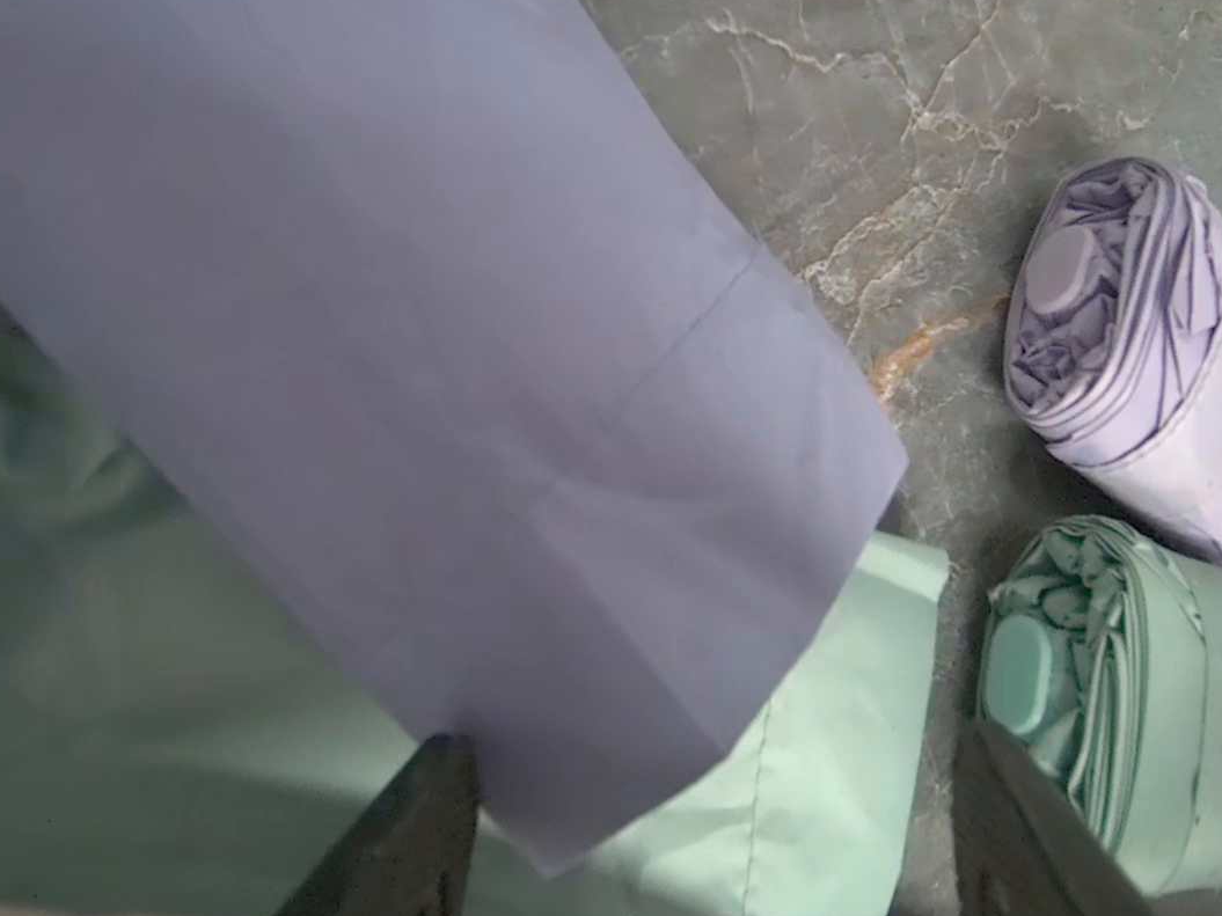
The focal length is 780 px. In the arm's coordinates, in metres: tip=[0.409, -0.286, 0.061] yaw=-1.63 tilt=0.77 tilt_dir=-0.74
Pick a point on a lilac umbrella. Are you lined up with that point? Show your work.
Lilac umbrella: pixel (1177, 386)
Where the gripper would land, going straight down: (697, 777)
Error right in the picture ≈ 0.125 m
Error up in the picture ≈ 0.049 m
Picture right, in the arm's axes = (cos(yaw), sin(yaw)) = (cos(-1.63), sin(-1.63)) = (-0.059, -0.998)
Picture up, in the arm's axes = (-sin(yaw), cos(yaw)) = (0.998, -0.059)
Move = error right · picture right + error up · picture up = 0.125 · (-0.059, -0.998) + 0.049 · (0.998, -0.059) = (0.042, -0.128) m
New position = tip + move = (0.409, -0.286) + (0.042, -0.128) = (0.451, -0.414) m
Distance to move = √(0.042² + (-0.128)²) = 0.135 m
Lined up (within 0.02 m)? 0.135 ≥ 0.02, so no
